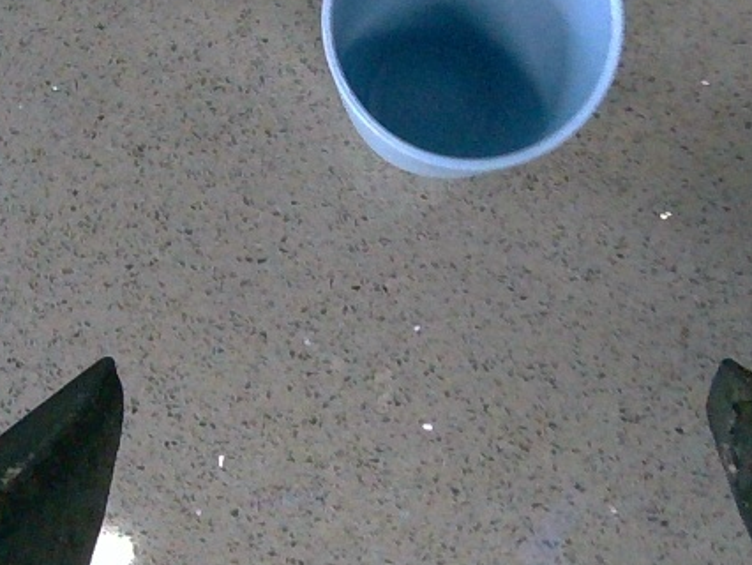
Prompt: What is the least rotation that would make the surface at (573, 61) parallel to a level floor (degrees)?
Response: 88

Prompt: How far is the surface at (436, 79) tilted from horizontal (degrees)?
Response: 1

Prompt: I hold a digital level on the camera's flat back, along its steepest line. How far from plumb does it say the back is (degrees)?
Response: 87

